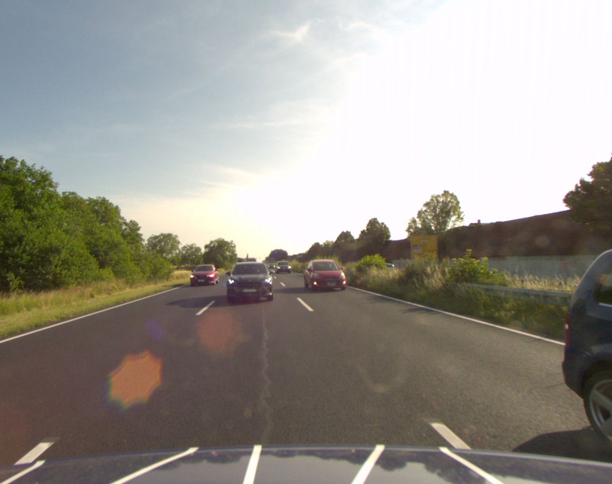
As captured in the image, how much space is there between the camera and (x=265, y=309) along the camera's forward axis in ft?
40.6

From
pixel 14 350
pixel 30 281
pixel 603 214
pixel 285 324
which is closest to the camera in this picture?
pixel 14 350

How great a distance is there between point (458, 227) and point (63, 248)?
49499 mm

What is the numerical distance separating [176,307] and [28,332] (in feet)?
17.8

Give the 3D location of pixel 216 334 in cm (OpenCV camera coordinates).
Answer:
(-217, 219, 824)

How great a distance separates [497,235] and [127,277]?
3978 cm

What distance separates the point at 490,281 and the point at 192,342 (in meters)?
5.60

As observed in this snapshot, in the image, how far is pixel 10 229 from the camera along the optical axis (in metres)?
21.9

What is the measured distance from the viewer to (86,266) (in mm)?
24228

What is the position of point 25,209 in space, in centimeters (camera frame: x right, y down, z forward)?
(-2242, -258, 2618)

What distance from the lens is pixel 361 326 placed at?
357 inches

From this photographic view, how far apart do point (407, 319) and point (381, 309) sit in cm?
200

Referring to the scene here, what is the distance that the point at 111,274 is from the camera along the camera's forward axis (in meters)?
27.8

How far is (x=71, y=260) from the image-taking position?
2228 cm

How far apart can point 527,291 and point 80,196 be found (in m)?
48.8

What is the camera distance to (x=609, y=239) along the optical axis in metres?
30.0

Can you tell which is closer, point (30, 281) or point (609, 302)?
point (609, 302)

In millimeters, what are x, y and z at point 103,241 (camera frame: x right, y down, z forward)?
(-17930, -17, 29776)

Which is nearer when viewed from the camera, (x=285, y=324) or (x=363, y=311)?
(x=285, y=324)

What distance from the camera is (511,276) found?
14.1 ft

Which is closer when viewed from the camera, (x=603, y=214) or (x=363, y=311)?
(x=363, y=311)

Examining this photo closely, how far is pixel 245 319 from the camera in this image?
10.4 metres

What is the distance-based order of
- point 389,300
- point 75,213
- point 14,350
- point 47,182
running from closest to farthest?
point 14,350 < point 389,300 < point 47,182 < point 75,213
